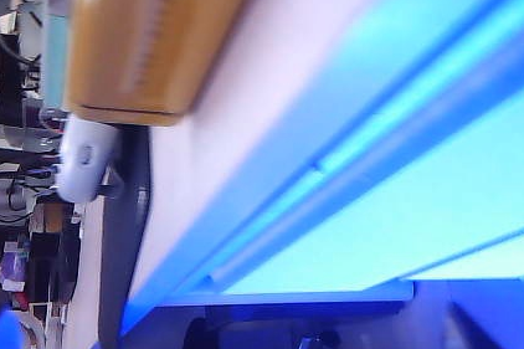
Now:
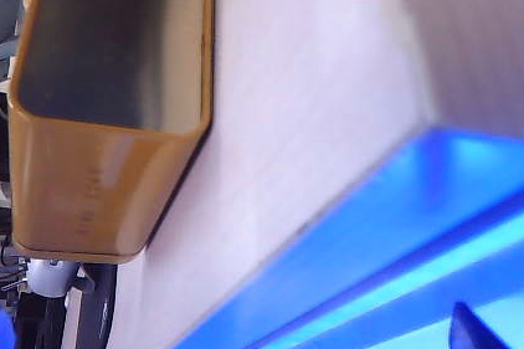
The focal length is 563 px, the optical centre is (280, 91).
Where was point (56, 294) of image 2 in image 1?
[84, 200]
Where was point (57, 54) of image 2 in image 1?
out of view
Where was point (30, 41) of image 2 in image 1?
out of view
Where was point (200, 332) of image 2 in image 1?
[275, 128]
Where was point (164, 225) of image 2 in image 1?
[215, 75]
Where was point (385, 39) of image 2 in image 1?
out of view
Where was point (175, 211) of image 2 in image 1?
[230, 53]
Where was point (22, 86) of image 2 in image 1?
out of view
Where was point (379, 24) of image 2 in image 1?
out of view
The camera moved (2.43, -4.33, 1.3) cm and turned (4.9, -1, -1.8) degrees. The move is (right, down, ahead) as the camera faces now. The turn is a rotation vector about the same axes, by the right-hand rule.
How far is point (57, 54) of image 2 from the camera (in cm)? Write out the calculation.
Same point in image 1: out of view, so can't triangulate
Depth by eye ≈ 17.7 cm
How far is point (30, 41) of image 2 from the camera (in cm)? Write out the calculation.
Same point in image 1: out of view, so can't triangulate
Depth by eye ≈ 17.6 cm
